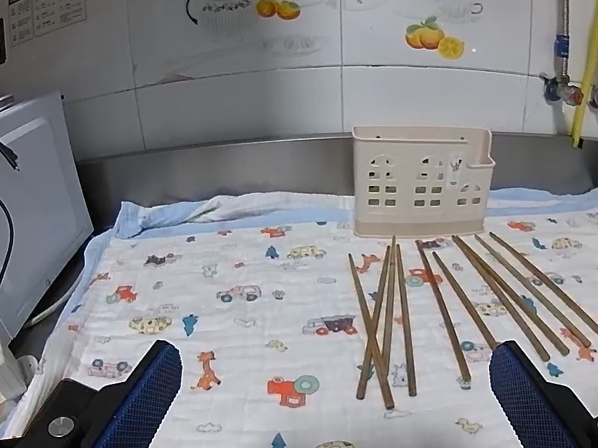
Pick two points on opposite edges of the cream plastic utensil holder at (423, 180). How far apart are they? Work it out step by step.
Actual size ≈ 15.7 cm
Edges: (423, 126), (423, 237)
Size in the image = 237 - 126 = 111 px
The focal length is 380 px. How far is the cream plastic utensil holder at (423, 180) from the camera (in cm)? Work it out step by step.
Distance = focal length · actual size / size in the image = 380 · 15.7 / 111 = 53.7 cm
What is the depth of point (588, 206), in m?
0.611
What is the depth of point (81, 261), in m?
0.491
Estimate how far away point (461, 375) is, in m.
0.318
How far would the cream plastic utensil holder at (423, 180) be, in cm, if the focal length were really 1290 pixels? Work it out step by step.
Distance = focal length · actual size / size in the image = 1290 · 15.7 / 111 = 182.5 cm
